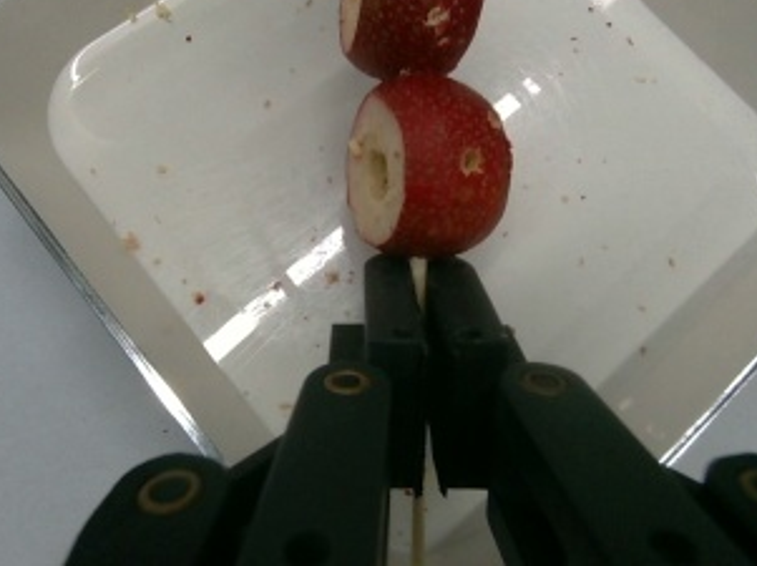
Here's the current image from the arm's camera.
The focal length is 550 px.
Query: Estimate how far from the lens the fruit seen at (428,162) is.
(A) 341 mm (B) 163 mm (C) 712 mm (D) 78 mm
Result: (D)
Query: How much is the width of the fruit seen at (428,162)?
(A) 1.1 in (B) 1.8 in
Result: (A)
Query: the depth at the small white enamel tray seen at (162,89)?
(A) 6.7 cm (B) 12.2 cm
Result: (B)
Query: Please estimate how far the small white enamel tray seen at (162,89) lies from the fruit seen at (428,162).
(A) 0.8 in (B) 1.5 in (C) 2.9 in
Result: (C)
